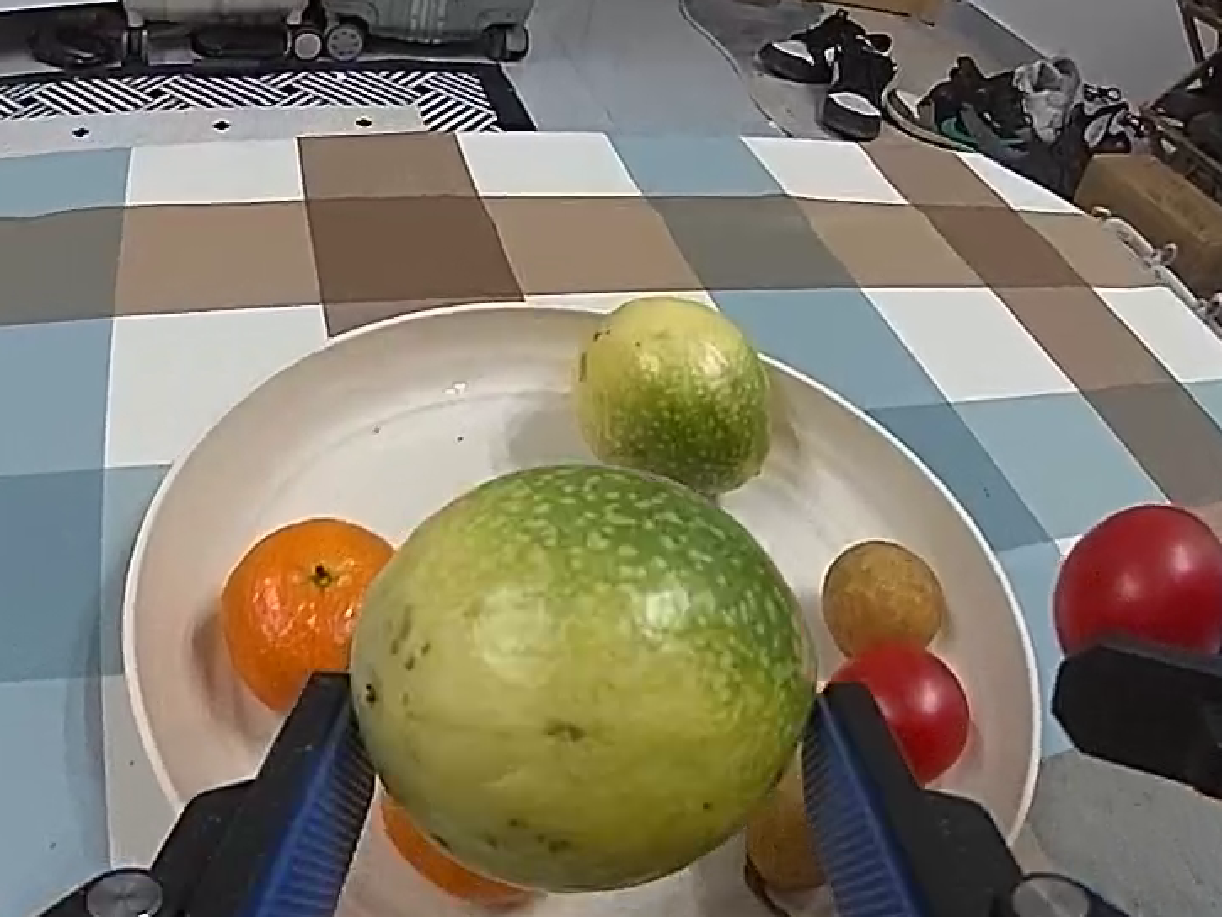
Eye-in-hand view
If the image were flipped so that up becomes down, which side of the red tomato at (x=919, y=700) would the green fruit at (x=582, y=663) be on, left or right? -> left
Which side of the image, left or right, is farther from the red tomato at (x=919, y=700)? -> left
To slide the white plate at (x=395, y=418) away from the centre of the photo, which side of it should I push, right or left? -> right
